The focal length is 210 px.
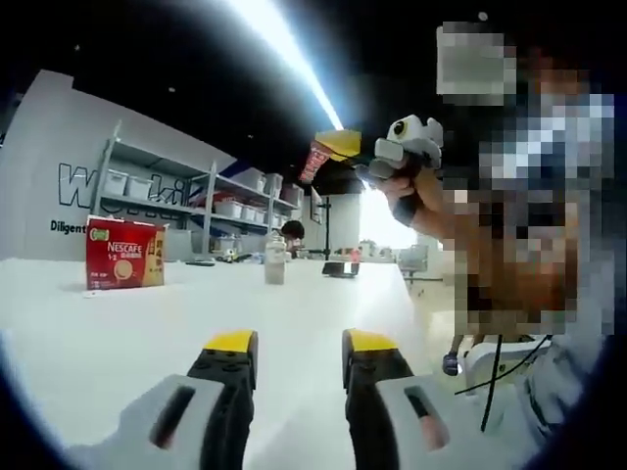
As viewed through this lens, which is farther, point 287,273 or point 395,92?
point 395,92

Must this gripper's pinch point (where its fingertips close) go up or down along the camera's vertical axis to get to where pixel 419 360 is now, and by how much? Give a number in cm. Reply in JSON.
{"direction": "down", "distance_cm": 9.9}

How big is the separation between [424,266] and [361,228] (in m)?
1.987

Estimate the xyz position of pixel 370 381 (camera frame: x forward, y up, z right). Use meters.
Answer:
(0.062, -0.055, 0.025)

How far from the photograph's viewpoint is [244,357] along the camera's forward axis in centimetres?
7.8

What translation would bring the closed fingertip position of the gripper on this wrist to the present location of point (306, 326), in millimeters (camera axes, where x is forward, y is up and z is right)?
(205, -102, 3)

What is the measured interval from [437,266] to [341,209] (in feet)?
9.608

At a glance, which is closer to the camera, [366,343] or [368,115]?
[366,343]

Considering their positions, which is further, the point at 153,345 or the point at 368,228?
the point at 368,228

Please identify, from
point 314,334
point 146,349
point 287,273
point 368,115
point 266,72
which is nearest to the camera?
point 146,349

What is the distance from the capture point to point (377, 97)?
2.045 metres

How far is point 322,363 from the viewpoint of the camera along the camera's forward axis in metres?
0.207

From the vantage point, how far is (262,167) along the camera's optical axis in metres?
4.410

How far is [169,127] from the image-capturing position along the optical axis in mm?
2294

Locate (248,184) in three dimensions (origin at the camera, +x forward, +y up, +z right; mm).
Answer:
(3650, 977, -1064)

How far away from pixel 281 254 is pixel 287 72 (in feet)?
6.902

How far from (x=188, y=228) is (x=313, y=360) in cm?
314.1

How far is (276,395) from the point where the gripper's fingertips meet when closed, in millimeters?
96

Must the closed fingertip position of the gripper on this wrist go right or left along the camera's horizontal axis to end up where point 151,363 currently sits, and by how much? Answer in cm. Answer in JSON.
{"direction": "left", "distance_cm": 16.3}

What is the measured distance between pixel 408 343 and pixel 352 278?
2.167 feet

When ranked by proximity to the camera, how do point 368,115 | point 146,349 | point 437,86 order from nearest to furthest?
point 146,349, point 437,86, point 368,115

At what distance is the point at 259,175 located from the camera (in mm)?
3609

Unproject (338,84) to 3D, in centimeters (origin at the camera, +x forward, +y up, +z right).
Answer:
(191.9, 179.3, 38.6)

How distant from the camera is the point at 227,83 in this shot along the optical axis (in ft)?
5.841

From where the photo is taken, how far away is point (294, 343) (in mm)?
260

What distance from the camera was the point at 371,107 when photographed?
227.4 cm

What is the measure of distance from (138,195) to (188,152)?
1456mm
